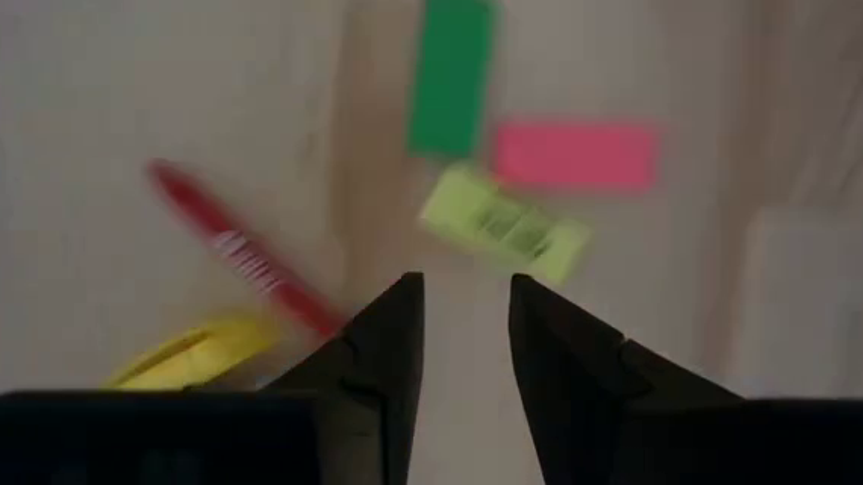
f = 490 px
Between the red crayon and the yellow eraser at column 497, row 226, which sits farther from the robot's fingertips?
The red crayon.

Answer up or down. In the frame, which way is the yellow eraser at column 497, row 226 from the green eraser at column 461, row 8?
Down.

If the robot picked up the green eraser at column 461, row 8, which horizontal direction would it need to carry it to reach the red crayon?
Left.

